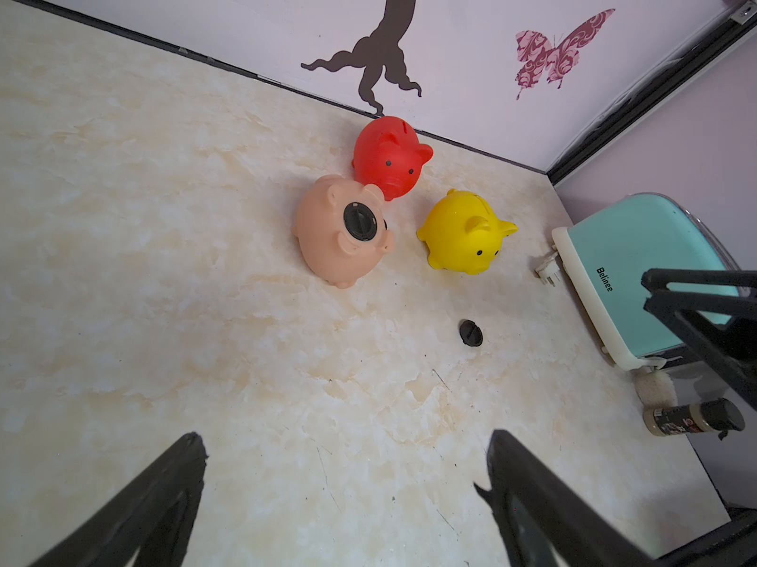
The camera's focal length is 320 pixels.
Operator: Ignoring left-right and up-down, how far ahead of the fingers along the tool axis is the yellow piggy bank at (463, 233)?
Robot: approximately 35.0cm
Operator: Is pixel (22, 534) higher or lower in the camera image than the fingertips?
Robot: lower
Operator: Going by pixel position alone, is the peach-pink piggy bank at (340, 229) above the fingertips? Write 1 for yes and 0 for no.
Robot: 1
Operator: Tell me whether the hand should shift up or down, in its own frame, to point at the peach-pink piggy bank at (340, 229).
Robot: down
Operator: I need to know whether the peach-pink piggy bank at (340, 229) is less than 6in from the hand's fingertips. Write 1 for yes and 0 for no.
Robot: 0
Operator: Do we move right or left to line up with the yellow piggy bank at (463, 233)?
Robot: right
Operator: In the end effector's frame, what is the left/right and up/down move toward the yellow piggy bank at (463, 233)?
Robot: 16.7cm to the right, 6.5cm down
